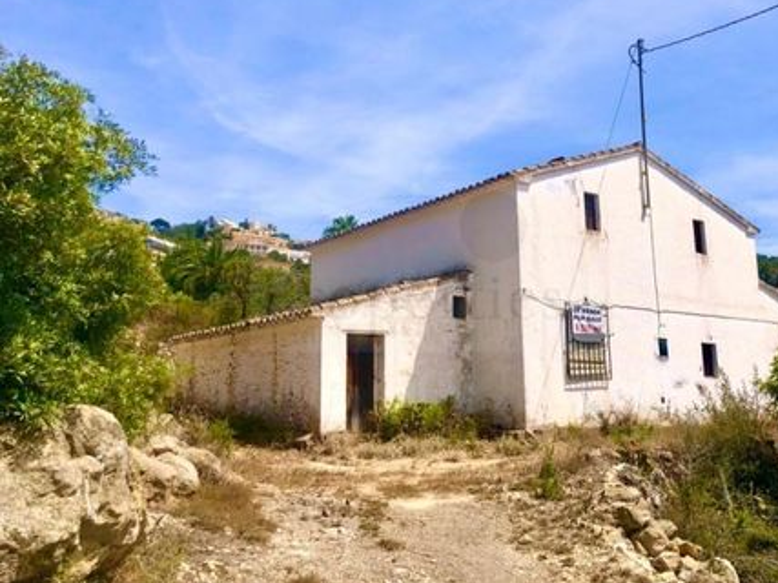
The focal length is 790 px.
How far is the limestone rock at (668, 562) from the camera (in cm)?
880.9
